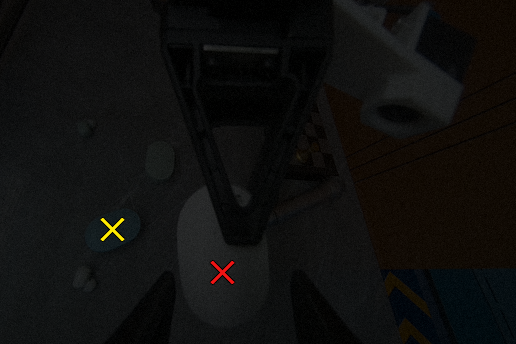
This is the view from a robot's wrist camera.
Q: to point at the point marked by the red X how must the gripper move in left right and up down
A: 3 mm left and 11 mm up
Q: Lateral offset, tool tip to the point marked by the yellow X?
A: 140 mm left
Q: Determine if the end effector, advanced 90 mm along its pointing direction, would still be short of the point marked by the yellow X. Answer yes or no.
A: yes
